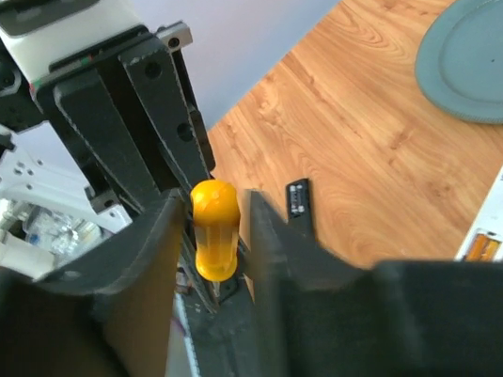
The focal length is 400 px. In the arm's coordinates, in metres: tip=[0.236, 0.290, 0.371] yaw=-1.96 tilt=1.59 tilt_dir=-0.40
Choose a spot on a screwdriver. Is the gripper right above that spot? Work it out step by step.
Screwdriver: pixel (215, 205)
Spot straight below the gripper: (473, 372)
Gap right in the image ≈ 0.016 m (as if seen from straight overhead; perspective puts the point's pixel left of the landing spot)
Gap up in the image ≈ -0.014 m (as if seen from straight overhead; perspective puts the point's pixel above the landing spot)
Image right, in the arm's axes = (cos(yaw), sin(yaw)) = (cos(-1.96), sin(-1.96)) = (-0.379, -0.925)
Image up, in the arm's axes = (-sin(yaw), cos(yaw)) = (0.925, -0.379)
Move = gap right × image right + gap up × image up = 0.016 × (-0.379, -0.925) + (-0.014) × (0.925, -0.379) = (-0.019, -0.009) m
Target = tip + move = (0.236, 0.290) + (-0.019, -0.009) = (0.217, 0.281) m
Distance to move = √((-0.019)² + (-0.009)²) = 0.021 m
Lined up (within 0.02 m)? 0.021 ≥ 0.02, so no
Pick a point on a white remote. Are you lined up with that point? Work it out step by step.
White remote: pixel (500, 222)
Spot straight below the gripper: (473, 372)
Gap right in the image ≈ 0.074 m
Gap up in the image ≈ 0.112 m
Image right, in the arm's axes = (cos(yaw), sin(yaw)) = (cos(-1.96), sin(-1.96)) = (-0.379, -0.925)
Image up, in the arm's axes = (-sin(yaw), cos(yaw)) = (0.925, -0.379)
Move = gap right × image right + gap up × image up = 0.074 × (-0.379, -0.925) + 0.112 × (0.925, -0.379) = (0.076, -0.111) m
Target = tip + move = (0.236, 0.290) + (0.076, -0.111) = (0.312, 0.179) m
Distance to move = √(0.076² + (-0.111)²) = 0.135 m
Lined up (within 0.02 m)? 0.135 ≥ 0.02, so no
